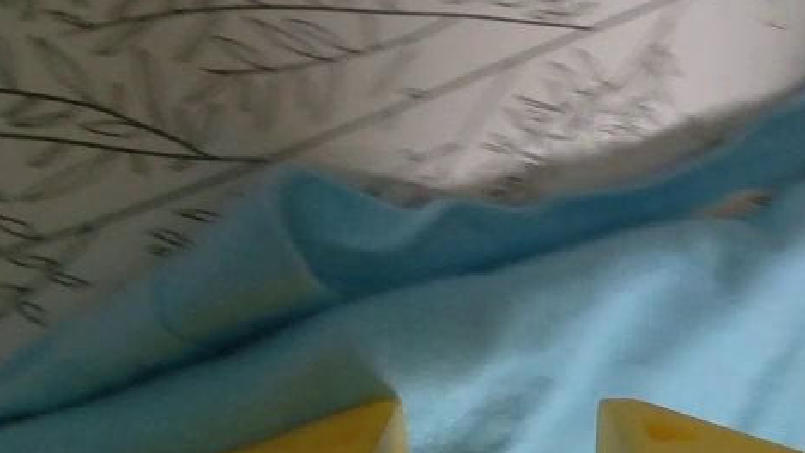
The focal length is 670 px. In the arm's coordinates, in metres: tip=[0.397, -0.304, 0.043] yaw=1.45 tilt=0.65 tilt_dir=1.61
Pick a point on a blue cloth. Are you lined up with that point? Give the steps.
Blue cloth: at (330, 299)
Spot straight below the gripper: (463, 394)
Error right in the picture: about -0.017 m
Error up in the picture: about 0.020 m
Picture right, in the arm's axes = (cos(yaw), sin(yaw)) = (cos(1.45), sin(1.45)) = (0.121, 0.993)
Picture up, in the arm's axes = (-sin(yaw), cos(yaw)) = (-0.993, 0.121)
Move = error right * picture right + error up * picture up = -0.017 * (0.121, 0.993) + 0.020 * (-0.993, 0.121) = (-0.022, -0.014) m
Goal = tip + move = (0.397, -0.304) + (-0.022, -0.014) = (0.375, -0.318) m
Distance to move = sqrt((-0.022)^2 + (-0.014)^2) = 0.026 m
Lined up (within 0.02 m)? 0.026 >= 0.02, so no
